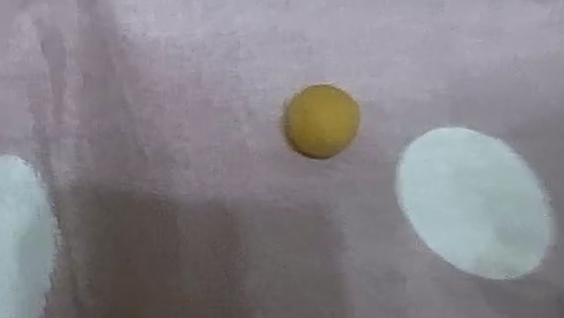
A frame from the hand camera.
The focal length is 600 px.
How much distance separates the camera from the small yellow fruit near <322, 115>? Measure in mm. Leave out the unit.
209
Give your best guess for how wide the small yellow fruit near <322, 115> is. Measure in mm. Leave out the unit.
27
